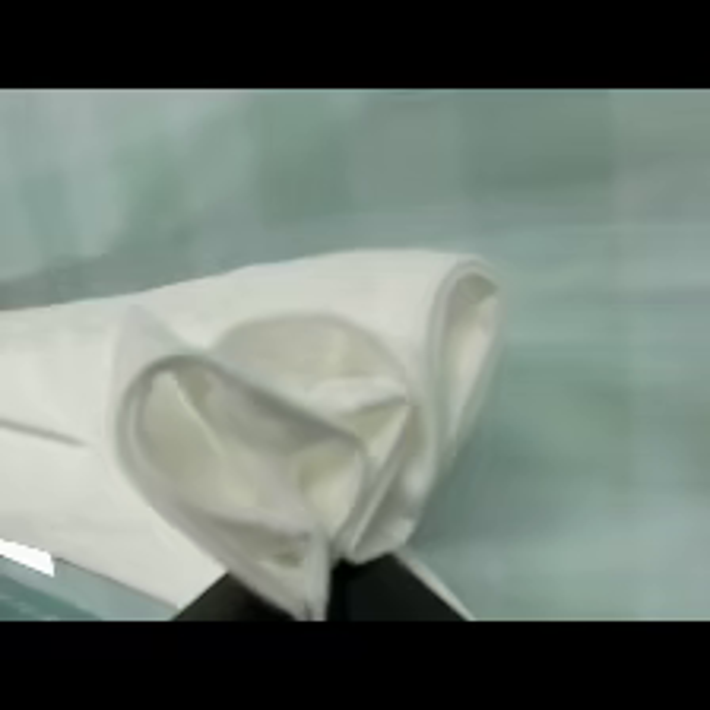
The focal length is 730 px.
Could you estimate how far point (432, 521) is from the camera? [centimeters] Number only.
22
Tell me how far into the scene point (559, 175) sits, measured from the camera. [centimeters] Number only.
17
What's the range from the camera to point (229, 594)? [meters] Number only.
0.14
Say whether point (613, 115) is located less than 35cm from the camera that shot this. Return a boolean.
True
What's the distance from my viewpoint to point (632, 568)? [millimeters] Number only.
189
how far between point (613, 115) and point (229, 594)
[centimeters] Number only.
13
